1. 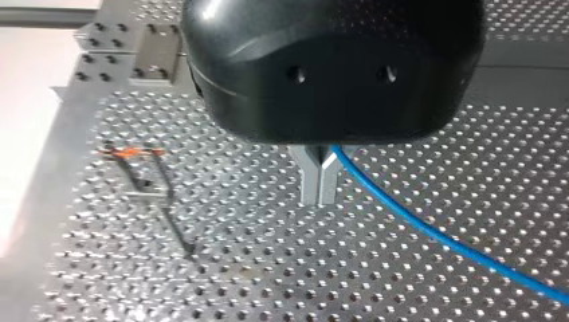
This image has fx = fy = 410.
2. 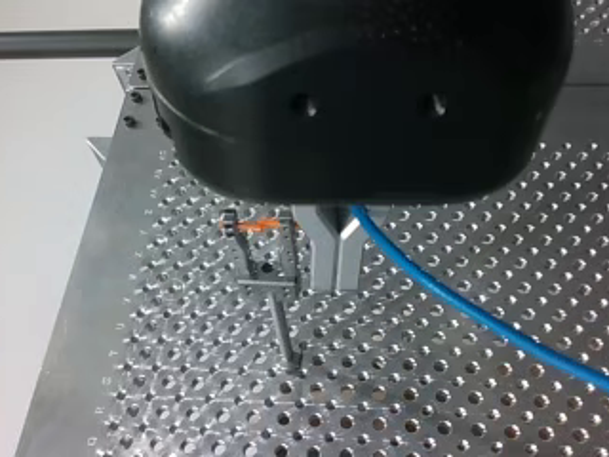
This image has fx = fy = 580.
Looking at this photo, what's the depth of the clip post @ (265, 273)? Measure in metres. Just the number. 0.286
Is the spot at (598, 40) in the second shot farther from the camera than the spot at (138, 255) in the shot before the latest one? Yes
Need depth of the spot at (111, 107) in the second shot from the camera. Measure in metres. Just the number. 0.569
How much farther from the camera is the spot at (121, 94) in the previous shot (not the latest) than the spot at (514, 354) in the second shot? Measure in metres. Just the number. 0.107
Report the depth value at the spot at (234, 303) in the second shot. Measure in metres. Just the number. 0.415
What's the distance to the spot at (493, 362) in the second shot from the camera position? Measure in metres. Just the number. 0.377
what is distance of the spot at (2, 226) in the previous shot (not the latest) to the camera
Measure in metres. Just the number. 0.419
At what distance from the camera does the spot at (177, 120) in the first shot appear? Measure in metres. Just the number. 0.471
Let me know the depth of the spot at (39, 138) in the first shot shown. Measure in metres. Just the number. 0.481
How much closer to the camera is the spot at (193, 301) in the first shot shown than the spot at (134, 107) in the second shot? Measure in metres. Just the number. 0.159
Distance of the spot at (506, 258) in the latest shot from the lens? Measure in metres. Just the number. 0.419
